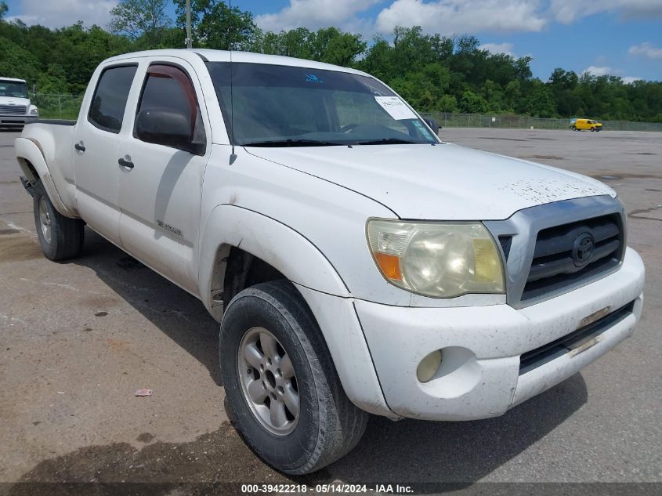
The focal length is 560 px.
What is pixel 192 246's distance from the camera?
118 inches

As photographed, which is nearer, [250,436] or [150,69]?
[250,436]

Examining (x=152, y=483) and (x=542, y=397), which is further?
(x=542, y=397)

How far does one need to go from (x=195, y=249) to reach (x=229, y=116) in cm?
73

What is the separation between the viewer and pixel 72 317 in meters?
4.13

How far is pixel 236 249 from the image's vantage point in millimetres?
2748

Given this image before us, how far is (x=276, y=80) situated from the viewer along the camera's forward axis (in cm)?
342

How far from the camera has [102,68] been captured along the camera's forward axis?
459 centimetres

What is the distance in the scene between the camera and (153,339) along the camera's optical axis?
3832 mm

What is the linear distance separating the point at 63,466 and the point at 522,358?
2.01 metres

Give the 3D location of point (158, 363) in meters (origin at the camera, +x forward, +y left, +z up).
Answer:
(3.49, 1.06, -0.72)

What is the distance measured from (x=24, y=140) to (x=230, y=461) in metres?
4.19

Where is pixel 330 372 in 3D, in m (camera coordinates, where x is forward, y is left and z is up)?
(2.18, 0.00, -0.48)

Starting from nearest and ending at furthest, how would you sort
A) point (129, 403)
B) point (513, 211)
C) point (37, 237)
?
point (513, 211) → point (129, 403) → point (37, 237)

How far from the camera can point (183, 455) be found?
2592 mm

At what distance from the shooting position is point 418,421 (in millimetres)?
2949

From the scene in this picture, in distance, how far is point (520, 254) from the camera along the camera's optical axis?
209 centimetres

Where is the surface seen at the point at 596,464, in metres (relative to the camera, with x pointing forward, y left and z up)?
(2.58, -1.22, -0.99)

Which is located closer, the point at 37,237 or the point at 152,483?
the point at 152,483

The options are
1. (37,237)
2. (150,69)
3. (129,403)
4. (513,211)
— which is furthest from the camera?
(37,237)

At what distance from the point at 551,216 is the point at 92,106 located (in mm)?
3710

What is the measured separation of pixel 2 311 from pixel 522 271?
382 cm

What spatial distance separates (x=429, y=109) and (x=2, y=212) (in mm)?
73124
